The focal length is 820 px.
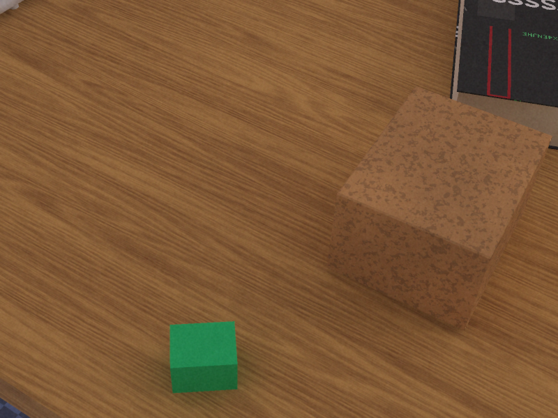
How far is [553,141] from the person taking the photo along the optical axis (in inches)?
20.73

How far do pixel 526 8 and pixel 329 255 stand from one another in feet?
0.847

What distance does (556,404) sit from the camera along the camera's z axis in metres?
0.401

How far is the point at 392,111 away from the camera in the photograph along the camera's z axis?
548mm

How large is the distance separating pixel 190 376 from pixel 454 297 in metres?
0.138

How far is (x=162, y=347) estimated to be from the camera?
0.414 metres

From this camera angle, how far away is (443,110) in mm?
457

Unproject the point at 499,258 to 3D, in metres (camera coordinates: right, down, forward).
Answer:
(0.124, 0.028, 0.460)

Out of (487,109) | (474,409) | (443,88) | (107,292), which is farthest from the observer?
(443,88)

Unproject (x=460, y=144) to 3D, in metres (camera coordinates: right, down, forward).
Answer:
(0.097, -0.034, 0.438)

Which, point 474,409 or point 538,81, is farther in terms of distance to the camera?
point 538,81

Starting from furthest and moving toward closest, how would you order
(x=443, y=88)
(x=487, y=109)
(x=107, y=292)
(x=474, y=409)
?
(x=443, y=88) > (x=487, y=109) > (x=107, y=292) > (x=474, y=409)

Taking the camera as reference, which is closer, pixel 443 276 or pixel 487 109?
pixel 443 276

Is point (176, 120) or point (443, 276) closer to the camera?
point (443, 276)

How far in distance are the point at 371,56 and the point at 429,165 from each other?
7.25 inches

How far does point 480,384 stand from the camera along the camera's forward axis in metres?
0.407

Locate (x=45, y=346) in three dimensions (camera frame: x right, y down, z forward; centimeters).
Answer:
(-11.7, 6.9, 41.2)

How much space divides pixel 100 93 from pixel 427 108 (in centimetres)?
22.3

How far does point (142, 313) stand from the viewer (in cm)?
42.8

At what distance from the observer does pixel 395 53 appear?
59.2 centimetres

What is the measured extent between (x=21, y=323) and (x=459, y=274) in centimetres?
22.3

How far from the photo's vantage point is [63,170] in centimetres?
49.7

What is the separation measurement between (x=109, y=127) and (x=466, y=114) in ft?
0.735
